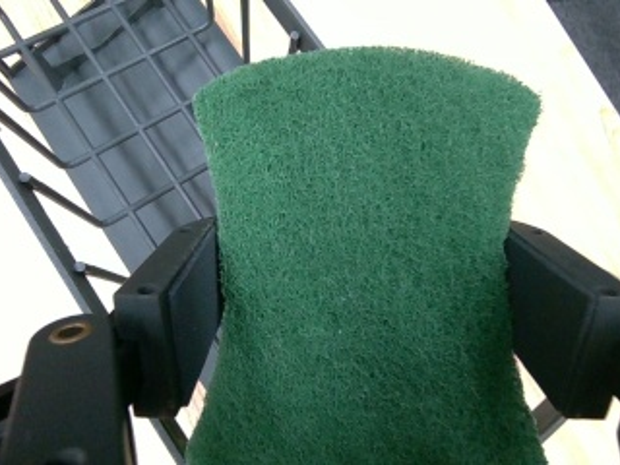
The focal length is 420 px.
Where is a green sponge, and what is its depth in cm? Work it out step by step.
Location: (365, 140)
Edge pixels: (221, 256), (504, 256)
Apparent size = 504 − 221 = 283 px
Physical size ≈ 5.8 cm
Depth = focal length × physical size ÷ apparent size = 420 × 5.8 ÷ 283 = 8.6 cm
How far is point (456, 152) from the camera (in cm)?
8.1
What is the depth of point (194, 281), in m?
0.078
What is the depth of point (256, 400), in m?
0.081
